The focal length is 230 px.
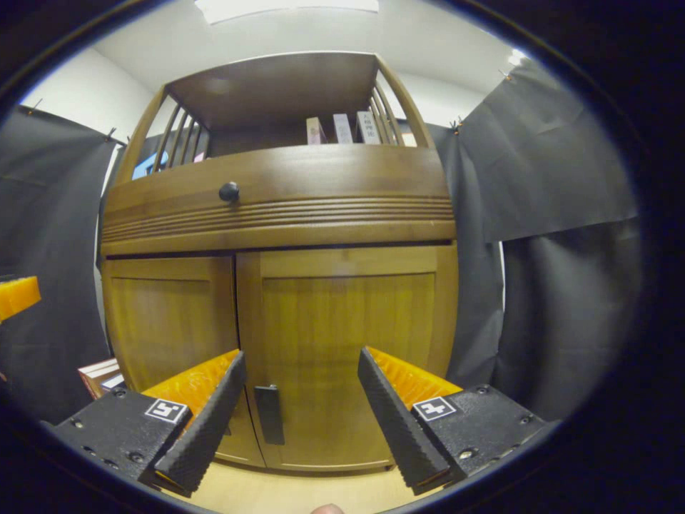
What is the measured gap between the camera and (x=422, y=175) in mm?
269

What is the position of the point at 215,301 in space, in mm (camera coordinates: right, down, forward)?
(-147, 60, 235)

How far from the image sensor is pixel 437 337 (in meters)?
0.250

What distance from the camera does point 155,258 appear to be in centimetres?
23.2

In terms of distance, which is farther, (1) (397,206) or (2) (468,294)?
(2) (468,294)

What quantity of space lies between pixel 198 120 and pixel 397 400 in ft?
2.796

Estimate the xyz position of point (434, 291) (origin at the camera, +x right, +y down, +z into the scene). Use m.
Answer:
(0.110, 0.044, 0.252)

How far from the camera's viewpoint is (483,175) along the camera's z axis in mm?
816

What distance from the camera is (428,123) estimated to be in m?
0.958

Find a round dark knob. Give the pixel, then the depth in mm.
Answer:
[229, 191], 232 mm

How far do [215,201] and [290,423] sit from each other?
14.11 inches

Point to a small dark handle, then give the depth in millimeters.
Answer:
(269,414), 225 millimeters

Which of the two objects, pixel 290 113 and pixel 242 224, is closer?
pixel 242 224

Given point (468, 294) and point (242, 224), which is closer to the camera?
point (242, 224)

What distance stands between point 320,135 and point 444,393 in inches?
22.44

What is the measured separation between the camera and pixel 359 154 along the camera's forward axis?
0.266 metres

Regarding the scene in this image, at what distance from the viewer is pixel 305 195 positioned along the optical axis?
0.254 meters

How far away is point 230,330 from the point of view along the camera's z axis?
23.4 cm

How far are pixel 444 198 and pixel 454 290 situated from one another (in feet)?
0.425
